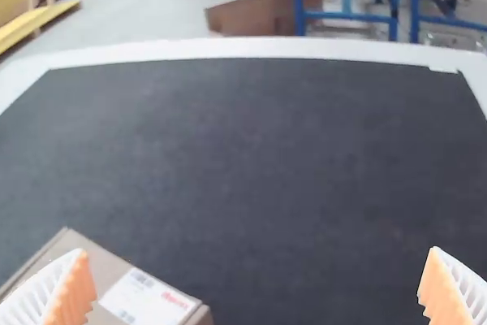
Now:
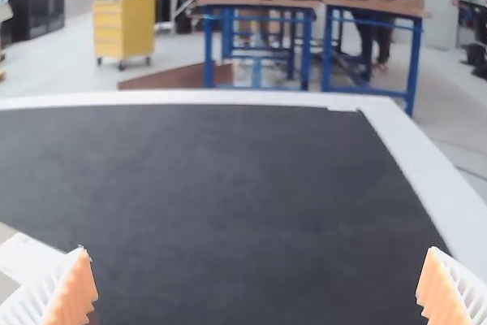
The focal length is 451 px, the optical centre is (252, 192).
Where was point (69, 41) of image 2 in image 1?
out of view
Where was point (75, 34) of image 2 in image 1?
out of view
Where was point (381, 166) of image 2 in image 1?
[483, 146]
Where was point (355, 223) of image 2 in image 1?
[459, 219]
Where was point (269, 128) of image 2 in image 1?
[373, 93]
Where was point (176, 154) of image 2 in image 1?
[282, 126]
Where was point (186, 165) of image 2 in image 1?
[294, 141]
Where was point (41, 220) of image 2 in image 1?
[146, 213]
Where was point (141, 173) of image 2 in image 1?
[248, 151]
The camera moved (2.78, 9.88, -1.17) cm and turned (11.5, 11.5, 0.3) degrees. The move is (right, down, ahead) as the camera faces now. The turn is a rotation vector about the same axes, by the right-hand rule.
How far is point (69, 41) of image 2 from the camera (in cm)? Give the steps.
Match in image 1: out of view, so can't triangulate
Depth by eye ≈ 642.7 cm
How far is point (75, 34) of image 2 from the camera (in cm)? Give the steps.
Match in image 1: out of view, so can't triangulate
Depth by eye ≈ 686.5 cm
